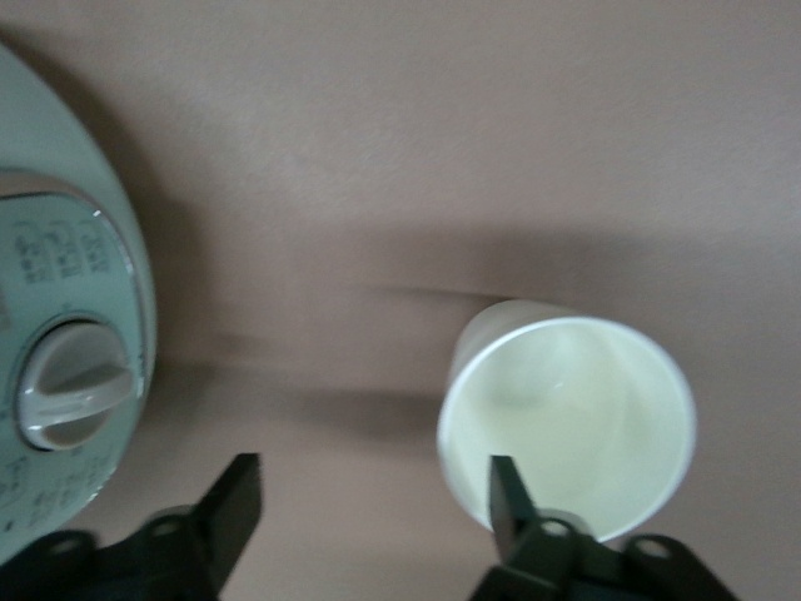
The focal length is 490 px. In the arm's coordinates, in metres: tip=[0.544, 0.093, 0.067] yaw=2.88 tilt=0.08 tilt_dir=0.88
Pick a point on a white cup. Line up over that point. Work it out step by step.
White cup: pixel (563, 391)
Going straight down, the gripper lands at: (388, 408)
Error right in the image ≈ 0.082 m
Error up in the image ≈ 0.013 m
Image right, in the arm's axes = (cos(yaw), sin(yaw)) = (cos(2.88), sin(2.88)) = (-0.966, 0.259)
Image up, in the arm's axes = (-sin(yaw), cos(yaw)) = (-0.259, -0.966)
Move = error right * image right + error up * image up = 0.082 * (-0.966, 0.259) + 0.013 * (-0.259, -0.966) = (-0.083, 0.009) m
Goal = tip + move = (0.544, 0.093) + (-0.083, 0.009) = (0.461, 0.102) m
Distance to move = sqrt((-0.083)^2 + 0.009^2) = 0.083 m
Lined up before the move (within 0.02 m)? 0.083 >= 0.02, so no
